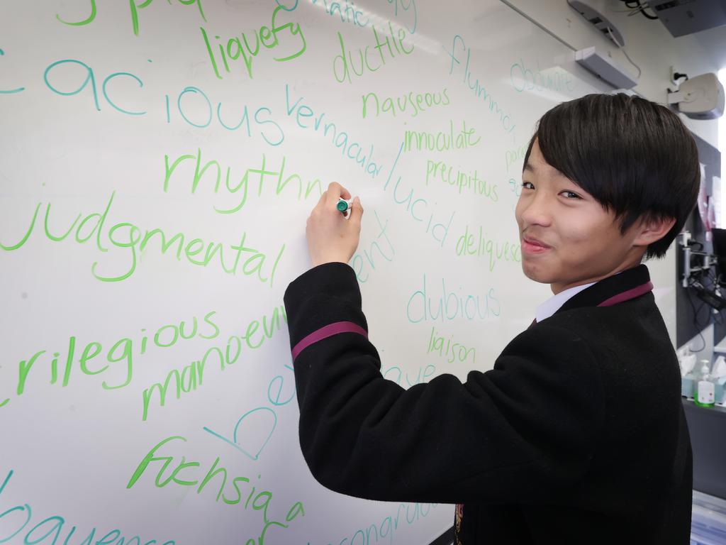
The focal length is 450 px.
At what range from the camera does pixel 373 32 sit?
0.75 m

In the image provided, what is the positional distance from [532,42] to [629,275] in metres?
0.84

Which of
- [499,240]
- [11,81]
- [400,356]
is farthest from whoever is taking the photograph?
[499,240]

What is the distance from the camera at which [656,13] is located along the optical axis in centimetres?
148

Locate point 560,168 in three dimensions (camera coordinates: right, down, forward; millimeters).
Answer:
(240, -126, 543)

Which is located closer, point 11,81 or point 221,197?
point 11,81

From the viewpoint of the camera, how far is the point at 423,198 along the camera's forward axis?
2.80 feet

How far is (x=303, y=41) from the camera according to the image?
2.17 ft

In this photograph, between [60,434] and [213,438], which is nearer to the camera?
[60,434]

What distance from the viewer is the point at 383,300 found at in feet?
2.62

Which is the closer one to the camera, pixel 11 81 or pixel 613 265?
pixel 11 81

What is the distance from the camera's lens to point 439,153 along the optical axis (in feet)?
2.89

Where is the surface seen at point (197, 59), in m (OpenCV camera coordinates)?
(-0.21, -0.27, 0.56)

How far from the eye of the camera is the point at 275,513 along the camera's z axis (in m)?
0.67

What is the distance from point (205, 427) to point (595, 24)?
162 cm

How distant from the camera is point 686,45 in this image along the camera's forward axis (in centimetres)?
231

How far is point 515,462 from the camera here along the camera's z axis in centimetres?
42

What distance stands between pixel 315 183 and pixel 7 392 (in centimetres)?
45

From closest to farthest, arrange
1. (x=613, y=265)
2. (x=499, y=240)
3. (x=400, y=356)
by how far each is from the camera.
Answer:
(x=613, y=265), (x=400, y=356), (x=499, y=240)

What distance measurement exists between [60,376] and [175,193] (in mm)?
239

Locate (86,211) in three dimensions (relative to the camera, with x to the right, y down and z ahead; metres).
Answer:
(-0.30, -0.07, 0.49)

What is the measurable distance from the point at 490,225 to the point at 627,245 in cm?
47

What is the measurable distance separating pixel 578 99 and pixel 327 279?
38 cm
